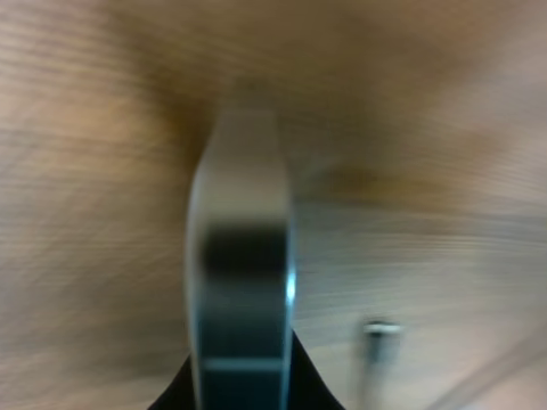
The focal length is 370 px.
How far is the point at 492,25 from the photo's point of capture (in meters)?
0.138

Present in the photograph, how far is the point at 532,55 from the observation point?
15.6cm

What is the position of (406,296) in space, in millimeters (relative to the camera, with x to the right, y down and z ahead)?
(69, 48, 196)

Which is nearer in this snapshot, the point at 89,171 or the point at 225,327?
the point at 225,327

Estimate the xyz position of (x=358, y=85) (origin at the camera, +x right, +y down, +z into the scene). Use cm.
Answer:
(2.7, -3.8, 12.1)

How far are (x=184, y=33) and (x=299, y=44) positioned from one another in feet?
0.109

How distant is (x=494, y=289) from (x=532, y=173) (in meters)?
0.085

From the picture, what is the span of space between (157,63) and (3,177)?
46 millimetres

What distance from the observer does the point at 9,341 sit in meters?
0.103

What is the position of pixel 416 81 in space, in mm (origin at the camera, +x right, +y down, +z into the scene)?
(50, -43, 132)

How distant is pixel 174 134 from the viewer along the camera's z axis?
0.325 ft

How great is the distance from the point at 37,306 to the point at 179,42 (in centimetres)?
8.3

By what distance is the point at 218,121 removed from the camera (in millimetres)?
103

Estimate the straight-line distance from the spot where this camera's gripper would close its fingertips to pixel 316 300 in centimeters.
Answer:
7.1

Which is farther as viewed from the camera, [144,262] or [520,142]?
[520,142]

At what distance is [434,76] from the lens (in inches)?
5.32

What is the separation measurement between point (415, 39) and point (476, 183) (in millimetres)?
87

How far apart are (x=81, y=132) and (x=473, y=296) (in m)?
0.238

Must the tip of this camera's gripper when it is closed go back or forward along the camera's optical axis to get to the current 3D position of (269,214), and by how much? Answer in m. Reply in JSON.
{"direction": "back", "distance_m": 0.049}

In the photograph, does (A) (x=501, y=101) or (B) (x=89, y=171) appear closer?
(B) (x=89, y=171)

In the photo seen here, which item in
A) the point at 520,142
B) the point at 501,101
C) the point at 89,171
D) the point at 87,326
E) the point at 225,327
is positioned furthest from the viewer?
the point at 520,142

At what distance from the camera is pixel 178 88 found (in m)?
0.094

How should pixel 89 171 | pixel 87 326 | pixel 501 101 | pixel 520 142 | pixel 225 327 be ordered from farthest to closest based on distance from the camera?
pixel 520 142 → pixel 501 101 → pixel 87 326 → pixel 89 171 → pixel 225 327

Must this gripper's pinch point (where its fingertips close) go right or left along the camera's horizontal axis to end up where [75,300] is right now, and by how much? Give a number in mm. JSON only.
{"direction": "left", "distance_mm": 53}

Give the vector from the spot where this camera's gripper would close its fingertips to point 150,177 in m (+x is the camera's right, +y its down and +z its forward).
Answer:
(-0.028, -0.042, 0.006)

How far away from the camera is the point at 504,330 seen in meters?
0.290

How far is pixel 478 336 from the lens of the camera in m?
0.270
